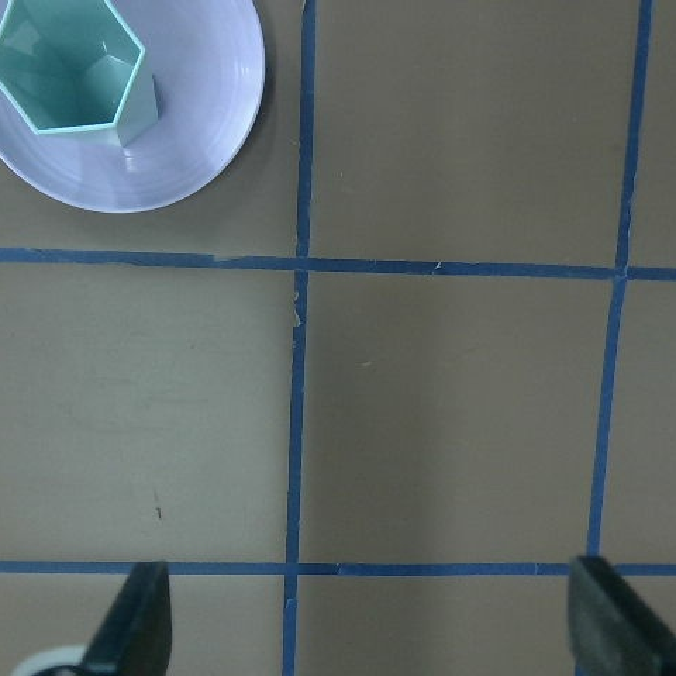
Sideways and up-down adjustment to point the claw at the cup at (66,59)?
Answer:
The offset is 17.7 centimeters to the left and 21.0 centimeters up.
Give the along-axis distance from the fingertip plane to the cup at (66,59).
Answer:
About 29.2 centimeters.
